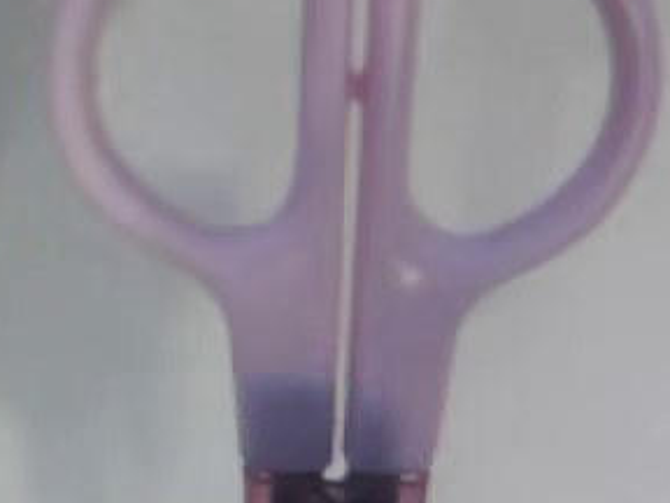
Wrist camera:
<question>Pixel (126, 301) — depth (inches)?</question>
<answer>9.3 in</answer>
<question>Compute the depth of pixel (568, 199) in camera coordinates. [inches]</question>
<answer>9.8 in</answer>
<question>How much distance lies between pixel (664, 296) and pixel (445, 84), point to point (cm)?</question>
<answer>6.6 cm</answer>
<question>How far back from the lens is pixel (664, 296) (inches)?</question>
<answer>9.9 in</answer>
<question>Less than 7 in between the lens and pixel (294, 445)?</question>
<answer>Yep</answer>
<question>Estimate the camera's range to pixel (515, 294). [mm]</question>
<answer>247 mm</answer>
